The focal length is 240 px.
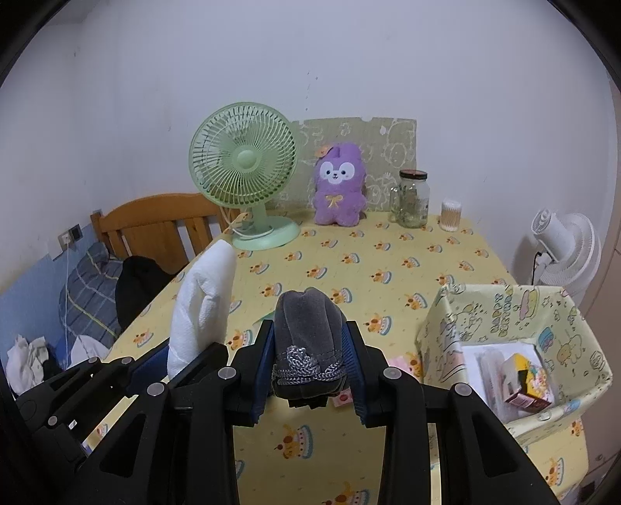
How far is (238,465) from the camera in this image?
16.5 centimetres

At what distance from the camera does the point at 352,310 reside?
34.9 centimetres

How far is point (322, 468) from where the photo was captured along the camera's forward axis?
163mm

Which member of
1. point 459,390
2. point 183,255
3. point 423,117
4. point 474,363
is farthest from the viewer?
point 183,255

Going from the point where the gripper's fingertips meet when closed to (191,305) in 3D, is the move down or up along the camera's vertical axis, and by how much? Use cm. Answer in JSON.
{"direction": "up", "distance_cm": 1.8}

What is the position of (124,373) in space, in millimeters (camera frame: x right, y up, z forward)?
(-100, -58, 92)

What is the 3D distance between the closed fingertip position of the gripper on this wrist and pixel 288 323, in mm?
25

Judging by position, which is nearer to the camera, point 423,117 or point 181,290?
point 181,290

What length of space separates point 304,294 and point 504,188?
0.806 meters

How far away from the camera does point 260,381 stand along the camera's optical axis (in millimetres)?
79

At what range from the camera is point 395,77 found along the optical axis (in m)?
0.468

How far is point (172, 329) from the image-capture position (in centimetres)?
11.2

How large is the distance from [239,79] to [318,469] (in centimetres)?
86.8

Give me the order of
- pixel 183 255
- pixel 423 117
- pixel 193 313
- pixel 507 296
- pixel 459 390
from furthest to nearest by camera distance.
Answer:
pixel 183 255, pixel 423 117, pixel 507 296, pixel 193 313, pixel 459 390

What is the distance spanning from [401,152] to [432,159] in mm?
97

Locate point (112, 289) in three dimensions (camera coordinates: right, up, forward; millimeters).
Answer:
(-818, -93, 748)

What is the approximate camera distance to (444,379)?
15.2 centimetres

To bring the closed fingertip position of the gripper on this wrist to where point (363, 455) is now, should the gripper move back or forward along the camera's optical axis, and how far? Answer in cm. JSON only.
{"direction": "forward", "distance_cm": 4.0}

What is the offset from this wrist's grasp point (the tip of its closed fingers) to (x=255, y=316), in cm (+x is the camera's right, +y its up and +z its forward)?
(-8.3, -3.8, 23.0)

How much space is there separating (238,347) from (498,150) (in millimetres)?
838

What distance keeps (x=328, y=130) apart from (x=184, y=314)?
25.47 inches

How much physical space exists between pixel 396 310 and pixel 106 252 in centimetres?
136.6

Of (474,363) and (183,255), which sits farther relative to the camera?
(183,255)

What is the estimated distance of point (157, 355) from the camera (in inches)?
4.38

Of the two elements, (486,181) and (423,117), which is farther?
(486,181)

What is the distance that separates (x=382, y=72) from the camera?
46.7 cm

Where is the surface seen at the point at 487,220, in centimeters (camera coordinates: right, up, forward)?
(58.6, 15.6, 61.5)
